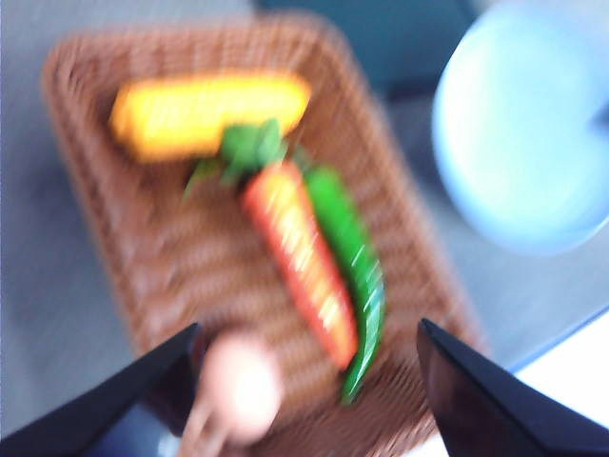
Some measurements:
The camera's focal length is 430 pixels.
Which way would you flick the green pepper at pixel (x=337, y=214), left or right from the camera's view, to widen its gap to the small smooth pinkish egg at pixel (x=242, y=378)? Answer in JSON. -> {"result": "right"}
A graduated filter darkens the photo progressively toward its top edge. Which of the green pepper at pixel (x=337, y=214) or the small smooth pinkish egg at pixel (x=242, y=378) gets darkened more? Answer in JSON. -> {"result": "the green pepper"}
